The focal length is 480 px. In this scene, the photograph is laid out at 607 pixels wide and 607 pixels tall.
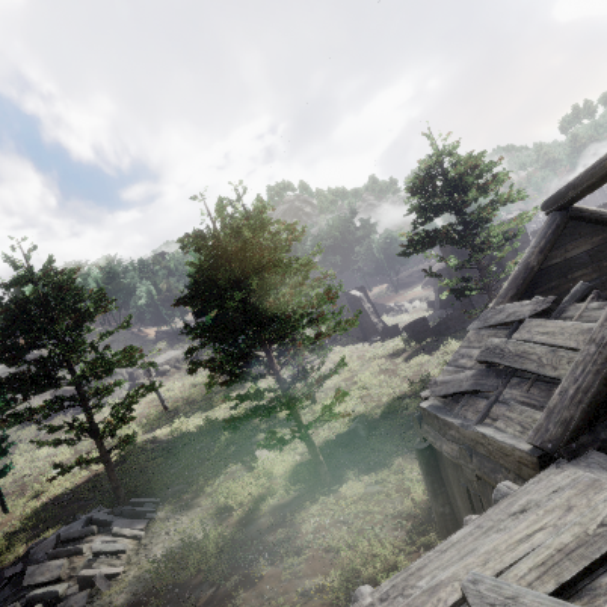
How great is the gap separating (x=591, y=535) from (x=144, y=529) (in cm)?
1626

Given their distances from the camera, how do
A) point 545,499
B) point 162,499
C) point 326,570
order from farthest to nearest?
point 162,499, point 326,570, point 545,499

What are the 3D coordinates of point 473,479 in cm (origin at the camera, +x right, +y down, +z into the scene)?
(258, 270, 732)

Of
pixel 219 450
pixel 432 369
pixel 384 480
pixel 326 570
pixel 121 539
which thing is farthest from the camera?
pixel 432 369

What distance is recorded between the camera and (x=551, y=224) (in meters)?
10.5

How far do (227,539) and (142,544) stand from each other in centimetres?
388

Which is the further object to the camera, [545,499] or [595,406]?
[595,406]

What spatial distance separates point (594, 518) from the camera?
378cm

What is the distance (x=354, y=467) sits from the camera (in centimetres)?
1579

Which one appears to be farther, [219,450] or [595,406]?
[219,450]

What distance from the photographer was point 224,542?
13852mm

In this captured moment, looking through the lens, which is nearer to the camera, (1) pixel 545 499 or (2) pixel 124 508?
(1) pixel 545 499

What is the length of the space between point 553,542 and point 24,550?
2126cm

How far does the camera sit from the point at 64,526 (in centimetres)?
1803

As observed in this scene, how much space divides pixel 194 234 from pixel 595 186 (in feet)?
35.1

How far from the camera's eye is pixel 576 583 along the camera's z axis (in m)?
3.40

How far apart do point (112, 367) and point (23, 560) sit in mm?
7434

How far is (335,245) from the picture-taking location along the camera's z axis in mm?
76653

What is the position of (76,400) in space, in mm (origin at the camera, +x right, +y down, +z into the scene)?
(-8773, 3797, 18211)

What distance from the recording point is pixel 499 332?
28.6 ft

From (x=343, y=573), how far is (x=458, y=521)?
290cm

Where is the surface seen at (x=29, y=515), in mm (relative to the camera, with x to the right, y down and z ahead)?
(-12436, 9661, 21099)

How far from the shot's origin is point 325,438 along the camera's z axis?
65.7 feet
